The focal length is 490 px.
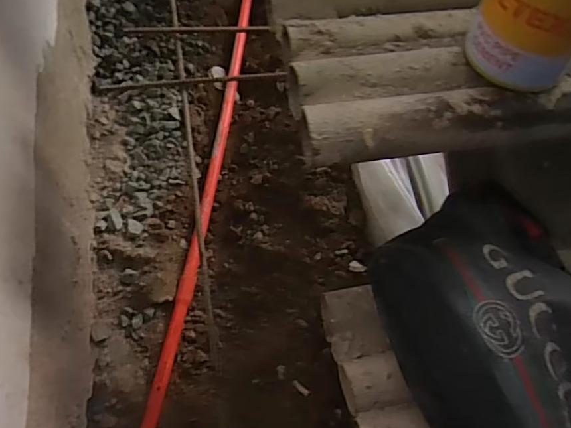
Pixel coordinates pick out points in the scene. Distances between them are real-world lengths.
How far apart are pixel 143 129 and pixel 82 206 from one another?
204 millimetres

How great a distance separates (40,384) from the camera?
1.749 ft

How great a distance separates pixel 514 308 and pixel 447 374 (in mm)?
73

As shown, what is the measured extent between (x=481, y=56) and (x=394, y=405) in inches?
11.61

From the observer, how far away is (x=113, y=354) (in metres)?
0.724

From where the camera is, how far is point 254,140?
3.003 ft

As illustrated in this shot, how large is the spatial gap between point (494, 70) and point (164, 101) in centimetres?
71.5

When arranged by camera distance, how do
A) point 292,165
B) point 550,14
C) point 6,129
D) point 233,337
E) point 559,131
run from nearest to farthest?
point 550,14, point 559,131, point 6,129, point 233,337, point 292,165

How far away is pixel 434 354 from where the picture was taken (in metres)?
0.371

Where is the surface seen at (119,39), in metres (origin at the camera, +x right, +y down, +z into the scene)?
(-0.343, -0.362, 1.016)

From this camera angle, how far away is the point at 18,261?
1.732ft

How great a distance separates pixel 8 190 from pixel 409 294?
0.422 meters

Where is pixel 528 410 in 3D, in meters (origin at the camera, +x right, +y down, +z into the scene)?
(0.170, 0.137, 0.342)

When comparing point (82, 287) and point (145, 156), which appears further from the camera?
point (145, 156)

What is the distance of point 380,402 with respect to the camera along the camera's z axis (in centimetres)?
42.1

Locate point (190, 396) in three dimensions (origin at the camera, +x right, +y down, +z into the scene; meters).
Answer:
(-0.136, 0.262, 0.726)

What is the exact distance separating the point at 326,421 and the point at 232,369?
0.156 meters

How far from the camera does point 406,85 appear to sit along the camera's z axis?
385 millimetres

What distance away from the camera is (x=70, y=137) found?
0.777m

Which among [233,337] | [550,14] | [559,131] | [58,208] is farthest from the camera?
[233,337]

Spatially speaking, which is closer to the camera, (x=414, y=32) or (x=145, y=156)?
(x=414, y=32)

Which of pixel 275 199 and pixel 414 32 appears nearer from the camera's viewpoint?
pixel 414 32

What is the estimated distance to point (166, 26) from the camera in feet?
3.392
